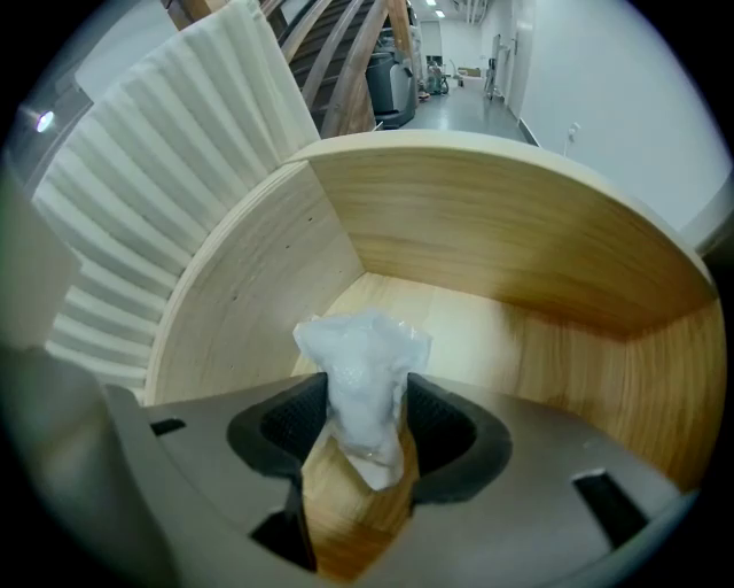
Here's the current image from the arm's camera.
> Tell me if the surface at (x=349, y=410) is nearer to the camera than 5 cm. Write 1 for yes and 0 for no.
0
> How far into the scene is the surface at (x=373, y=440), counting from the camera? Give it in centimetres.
Roughly 7.8 cm.
